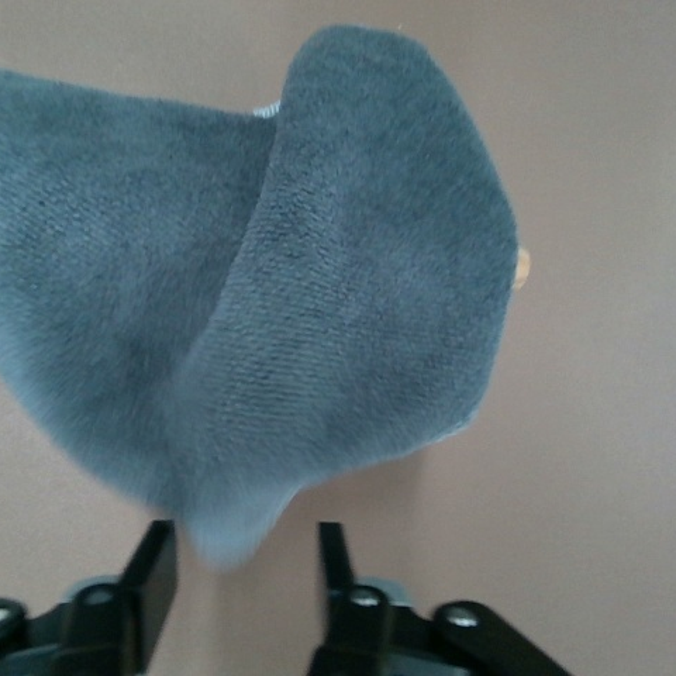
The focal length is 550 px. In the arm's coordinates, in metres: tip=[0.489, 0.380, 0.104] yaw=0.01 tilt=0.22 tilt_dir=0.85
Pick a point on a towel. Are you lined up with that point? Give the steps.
Towel: at (240, 309)
Spot straight below the gripper: (246, 550)
Gap right in the image ≈ -0.002 m
Gap up in the image ≈ 0.070 m
Image right, in the arm's axes = (cos(yaw), sin(yaw)) = (cos(0.01), sin(0.01)) = (1.000, 0.010)
Image up, in the arm's axes = (-sin(yaw), cos(yaw)) = (-0.010, 1.000)
Move = gap right * image right + gap up * image up = -0.002 * (1.000, 0.010) + 0.070 * (-0.010, 1.000) = (-0.003, 0.070) m
New position = tip + move = (0.489, 0.380) + (-0.003, 0.070) = (0.486, 0.450) m
Length of the move = sqrt((-0.003)^2 + 0.070^2) = 0.070 m
Lined up (within 0.02 m)? 0.070 >= 0.02, so no
